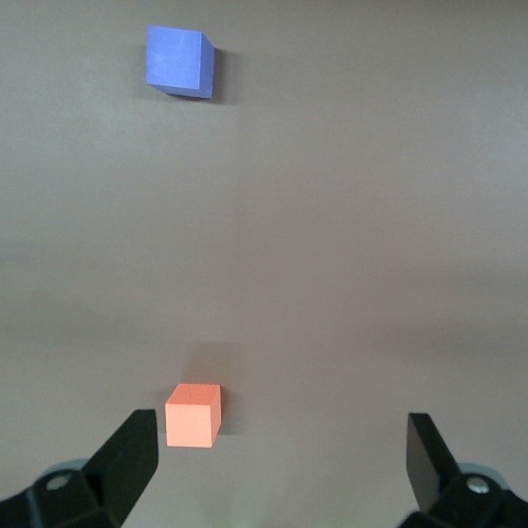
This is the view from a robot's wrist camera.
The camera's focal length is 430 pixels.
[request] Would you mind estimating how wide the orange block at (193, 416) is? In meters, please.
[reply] roughly 0.076 m
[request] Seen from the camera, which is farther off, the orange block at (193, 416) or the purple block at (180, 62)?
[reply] the orange block
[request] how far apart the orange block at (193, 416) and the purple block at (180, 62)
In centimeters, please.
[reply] roughly 43.4 cm
